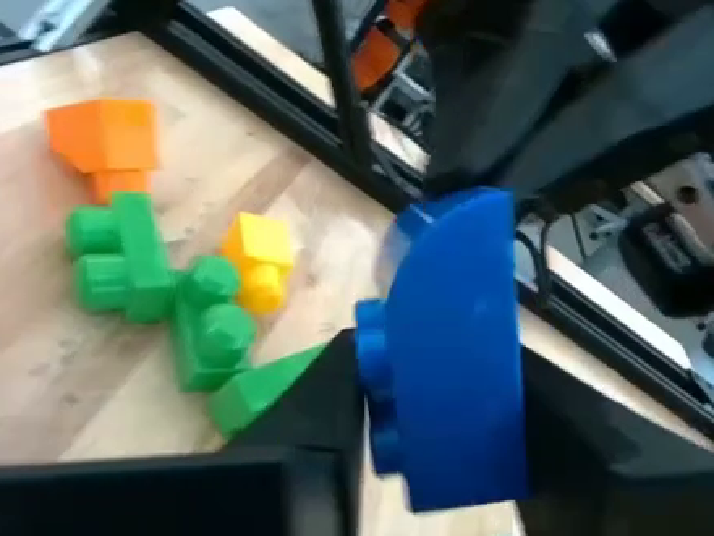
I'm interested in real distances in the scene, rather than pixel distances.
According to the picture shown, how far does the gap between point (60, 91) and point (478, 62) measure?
32.7 centimetres

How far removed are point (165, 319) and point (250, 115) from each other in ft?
0.816

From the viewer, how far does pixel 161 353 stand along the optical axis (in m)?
0.262

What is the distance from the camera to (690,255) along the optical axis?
0.161 m

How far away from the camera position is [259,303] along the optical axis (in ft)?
0.956

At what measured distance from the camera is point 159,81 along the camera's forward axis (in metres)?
0.421

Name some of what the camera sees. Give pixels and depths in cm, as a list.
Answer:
- blue brick (457, 352): 7.6 cm

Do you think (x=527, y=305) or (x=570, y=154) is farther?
(x=527, y=305)

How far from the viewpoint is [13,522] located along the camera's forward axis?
37mm

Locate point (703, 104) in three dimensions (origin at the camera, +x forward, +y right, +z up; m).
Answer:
(0.110, 0.076, 0.036)

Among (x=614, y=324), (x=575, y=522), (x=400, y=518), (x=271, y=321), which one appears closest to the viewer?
(x=575, y=522)

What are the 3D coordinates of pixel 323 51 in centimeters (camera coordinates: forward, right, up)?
(44.1, -2.8, 18.3)

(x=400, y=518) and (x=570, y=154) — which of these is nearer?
(x=570, y=154)

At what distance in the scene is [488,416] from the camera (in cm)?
7.7

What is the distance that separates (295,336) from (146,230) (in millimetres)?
105

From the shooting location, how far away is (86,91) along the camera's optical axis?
1.194ft

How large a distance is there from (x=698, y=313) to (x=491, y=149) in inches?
4.51

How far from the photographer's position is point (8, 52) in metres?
0.346
